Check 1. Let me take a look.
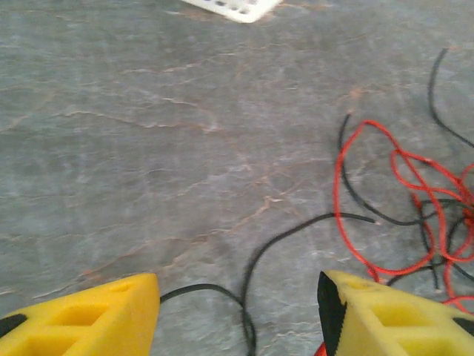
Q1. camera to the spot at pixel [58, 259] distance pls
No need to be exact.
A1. approximately 16 cm

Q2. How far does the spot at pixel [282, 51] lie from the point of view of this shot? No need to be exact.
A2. approximately 26 cm

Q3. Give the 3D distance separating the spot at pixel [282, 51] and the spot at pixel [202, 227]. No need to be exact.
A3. approximately 18 cm

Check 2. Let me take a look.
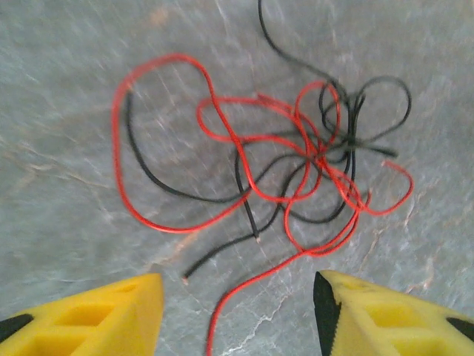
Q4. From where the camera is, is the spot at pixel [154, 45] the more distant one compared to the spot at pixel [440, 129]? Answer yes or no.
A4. no

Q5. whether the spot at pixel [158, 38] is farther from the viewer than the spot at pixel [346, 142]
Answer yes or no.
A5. no

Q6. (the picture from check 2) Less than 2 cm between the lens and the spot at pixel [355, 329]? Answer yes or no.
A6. no

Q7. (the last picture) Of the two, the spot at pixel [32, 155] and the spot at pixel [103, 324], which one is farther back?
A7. the spot at pixel [32, 155]

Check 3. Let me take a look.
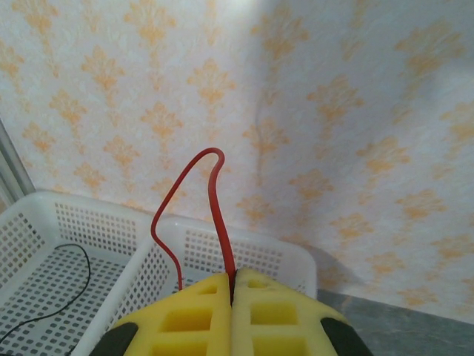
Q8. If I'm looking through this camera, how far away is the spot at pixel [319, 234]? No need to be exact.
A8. approximately 45 cm

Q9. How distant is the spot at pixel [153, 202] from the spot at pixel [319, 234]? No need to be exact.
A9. approximately 27 cm

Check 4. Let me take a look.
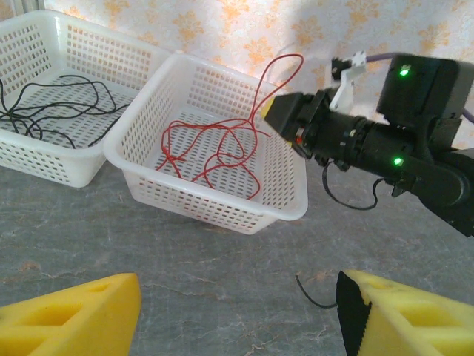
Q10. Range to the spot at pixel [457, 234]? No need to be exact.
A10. approximately 61 cm

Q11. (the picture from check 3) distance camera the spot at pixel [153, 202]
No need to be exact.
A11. approximately 49 cm

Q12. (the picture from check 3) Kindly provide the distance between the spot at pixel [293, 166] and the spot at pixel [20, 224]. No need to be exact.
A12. approximately 48 cm

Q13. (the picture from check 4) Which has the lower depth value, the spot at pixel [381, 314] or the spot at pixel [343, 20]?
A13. the spot at pixel [381, 314]

